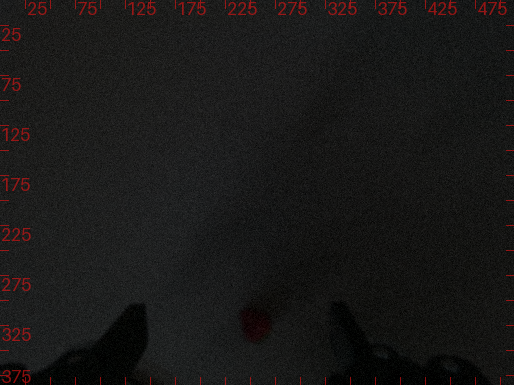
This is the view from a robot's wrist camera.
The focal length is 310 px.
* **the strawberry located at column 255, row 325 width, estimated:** 33 mm
